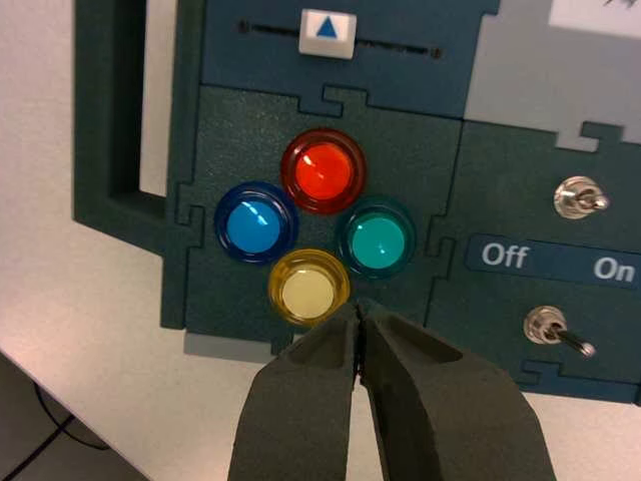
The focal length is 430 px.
the orange-red button at pixel (x=324, y=170) to the yellow button at pixel (x=308, y=287) dist	0.045 m.
measured depth of the yellow button at pixel (x=308, y=287)	0.164 m.
the point at (x=329, y=248) depth value	0.170 m.
the blue button at pixel (x=256, y=223) distance from lens	0.159 m.
the orange-red button at pixel (x=324, y=170) z distance from camera	0.154 m.
the point at (x=383, y=368) distance from viewpoint	0.101 m.
depth of the point at (x=92, y=129)	0.161 m.
